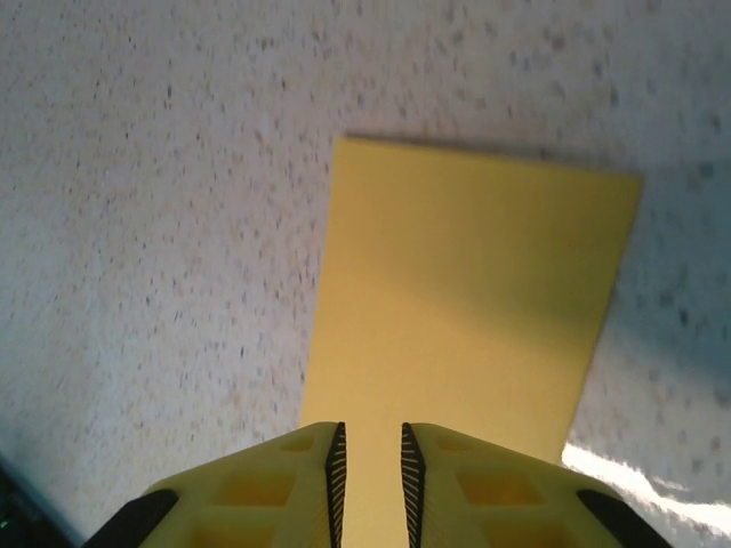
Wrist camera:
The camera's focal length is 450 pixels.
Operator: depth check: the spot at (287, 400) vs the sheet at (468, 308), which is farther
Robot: The spot at (287, 400) is more distant.
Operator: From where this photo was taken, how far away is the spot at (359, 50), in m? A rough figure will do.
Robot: 0.15 m from the camera.
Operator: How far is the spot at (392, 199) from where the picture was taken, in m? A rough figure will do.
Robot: I'd estimate 0.15 m.
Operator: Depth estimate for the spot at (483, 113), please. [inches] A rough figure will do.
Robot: 5 in, roughly.
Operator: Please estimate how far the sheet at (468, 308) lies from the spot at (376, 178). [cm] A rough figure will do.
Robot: I get 5 cm.
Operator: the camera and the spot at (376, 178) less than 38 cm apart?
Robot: yes
